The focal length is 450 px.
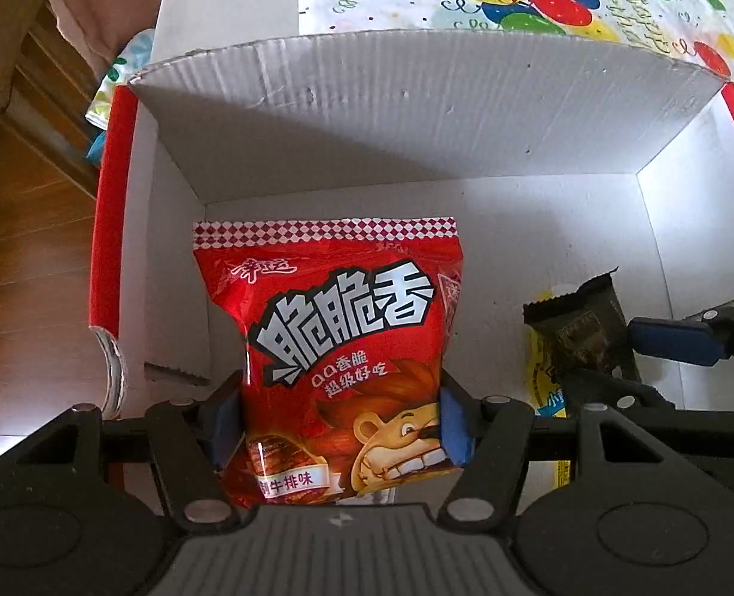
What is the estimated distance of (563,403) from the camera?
19.7 cm

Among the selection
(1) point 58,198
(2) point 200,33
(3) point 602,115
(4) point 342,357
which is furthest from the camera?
(1) point 58,198

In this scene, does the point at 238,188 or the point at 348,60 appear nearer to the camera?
the point at 348,60

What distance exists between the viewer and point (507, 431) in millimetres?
85

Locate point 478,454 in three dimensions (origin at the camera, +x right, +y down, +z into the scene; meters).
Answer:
(0.020, 0.029, 0.077)

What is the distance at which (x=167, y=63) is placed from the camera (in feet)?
0.420

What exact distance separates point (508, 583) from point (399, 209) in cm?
19.8

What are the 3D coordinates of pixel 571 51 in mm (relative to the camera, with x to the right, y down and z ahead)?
(81, -93, 141)

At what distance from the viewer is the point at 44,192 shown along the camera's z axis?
0.999 m

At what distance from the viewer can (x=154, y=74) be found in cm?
12.9

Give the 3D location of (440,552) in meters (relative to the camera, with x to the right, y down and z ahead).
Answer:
(0.011, 0.035, 0.054)

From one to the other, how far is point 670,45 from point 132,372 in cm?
43.7

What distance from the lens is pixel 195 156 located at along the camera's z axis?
179 millimetres

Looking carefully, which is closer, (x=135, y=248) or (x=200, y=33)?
(x=135, y=248)

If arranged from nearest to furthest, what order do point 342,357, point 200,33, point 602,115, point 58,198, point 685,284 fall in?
1. point 342,357
2. point 602,115
3. point 685,284
4. point 200,33
5. point 58,198

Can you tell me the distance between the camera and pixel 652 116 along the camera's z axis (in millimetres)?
177

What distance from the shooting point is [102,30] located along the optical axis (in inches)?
16.67

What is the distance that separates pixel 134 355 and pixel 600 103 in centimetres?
21.3

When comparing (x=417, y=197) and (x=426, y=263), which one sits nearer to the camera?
(x=426, y=263)

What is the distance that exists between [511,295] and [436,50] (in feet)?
0.414

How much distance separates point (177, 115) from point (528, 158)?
172mm

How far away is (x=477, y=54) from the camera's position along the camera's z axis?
145mm
